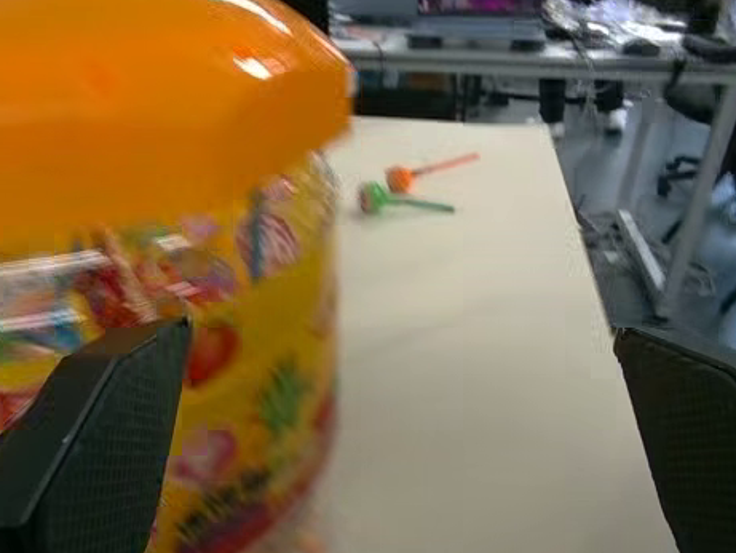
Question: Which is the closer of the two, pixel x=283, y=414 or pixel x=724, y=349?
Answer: Pixel x=724, y=349 is nearer.

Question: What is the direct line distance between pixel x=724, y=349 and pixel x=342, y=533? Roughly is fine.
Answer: It comes to 0.20 metres.

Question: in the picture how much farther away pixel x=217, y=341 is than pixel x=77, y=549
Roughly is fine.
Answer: It's 0.07 metres deeper.

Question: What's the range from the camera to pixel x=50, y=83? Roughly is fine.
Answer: It's roughly 0.10 metres from the lens.

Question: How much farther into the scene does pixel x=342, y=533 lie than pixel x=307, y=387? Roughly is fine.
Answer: by 0.10 metres

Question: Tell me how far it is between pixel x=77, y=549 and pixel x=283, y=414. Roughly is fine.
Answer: They're about 0.08 metres apart.

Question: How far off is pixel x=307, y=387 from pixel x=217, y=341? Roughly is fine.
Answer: I get 0.03 metres.

